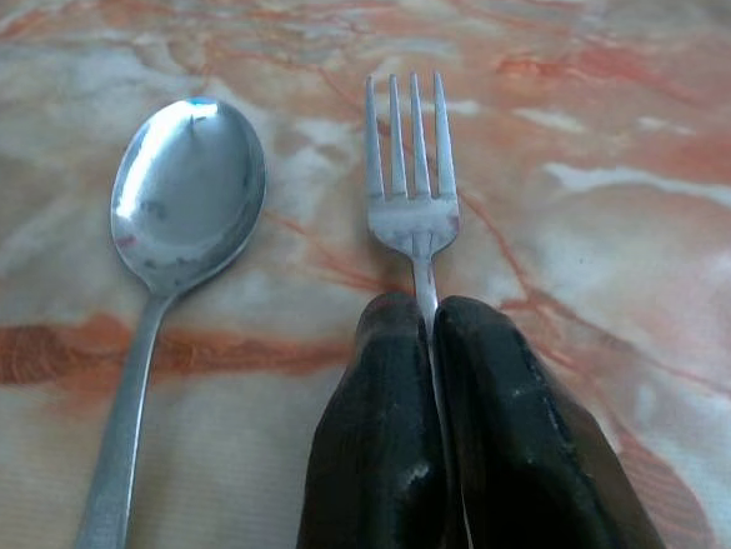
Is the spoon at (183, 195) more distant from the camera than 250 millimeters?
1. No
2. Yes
1
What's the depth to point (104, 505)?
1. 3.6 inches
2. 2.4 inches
1
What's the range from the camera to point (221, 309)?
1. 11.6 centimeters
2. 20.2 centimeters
1
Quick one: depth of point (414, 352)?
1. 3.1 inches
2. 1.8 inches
1
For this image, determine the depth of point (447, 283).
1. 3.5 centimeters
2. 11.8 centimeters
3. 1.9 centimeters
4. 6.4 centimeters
2
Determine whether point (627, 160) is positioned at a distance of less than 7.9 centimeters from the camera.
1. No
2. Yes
1
